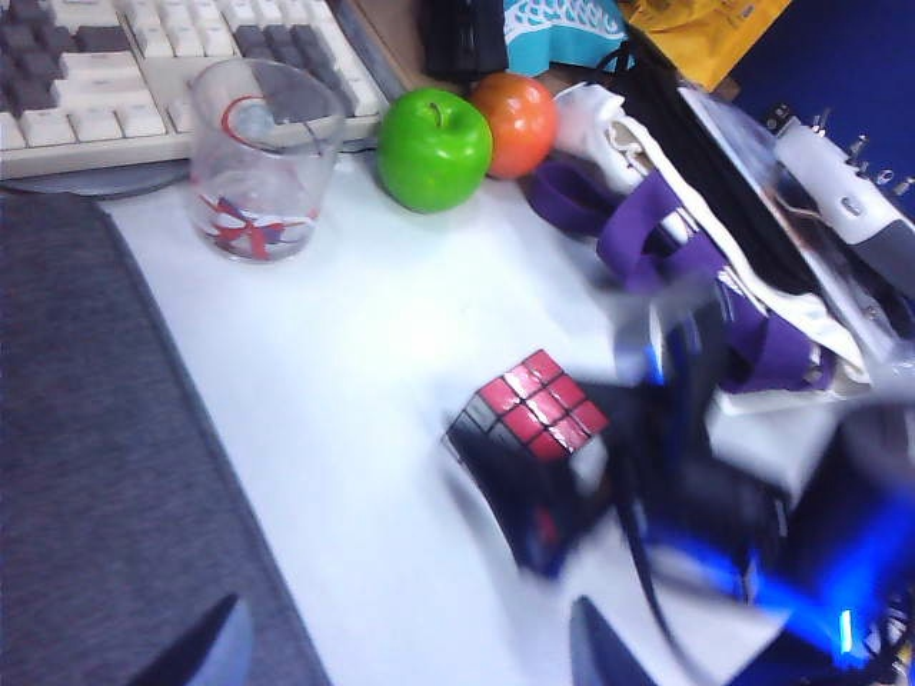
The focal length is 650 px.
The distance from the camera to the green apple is 0.43 m.
